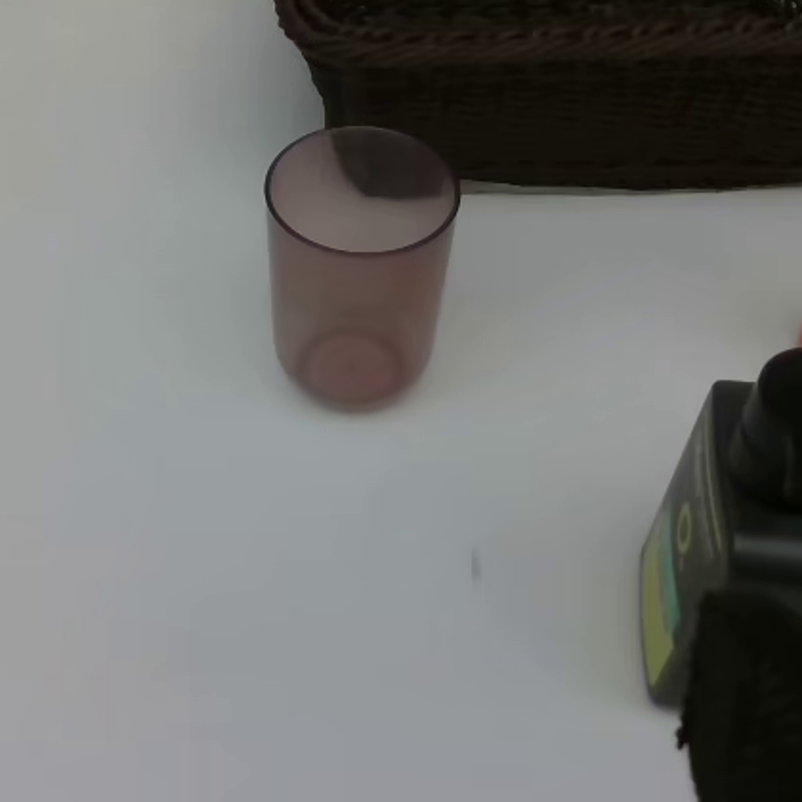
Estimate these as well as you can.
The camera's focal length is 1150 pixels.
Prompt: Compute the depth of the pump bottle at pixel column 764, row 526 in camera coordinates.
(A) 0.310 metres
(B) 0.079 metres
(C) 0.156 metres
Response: A

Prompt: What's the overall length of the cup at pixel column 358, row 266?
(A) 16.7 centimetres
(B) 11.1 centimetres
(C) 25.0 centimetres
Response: B

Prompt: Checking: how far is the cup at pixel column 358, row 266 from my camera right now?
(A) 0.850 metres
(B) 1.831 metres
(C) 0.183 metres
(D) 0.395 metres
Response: D

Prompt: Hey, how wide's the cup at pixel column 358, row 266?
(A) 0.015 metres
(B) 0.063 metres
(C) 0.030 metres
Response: B

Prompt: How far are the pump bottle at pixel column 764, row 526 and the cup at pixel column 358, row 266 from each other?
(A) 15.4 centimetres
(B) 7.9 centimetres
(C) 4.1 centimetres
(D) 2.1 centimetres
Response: A

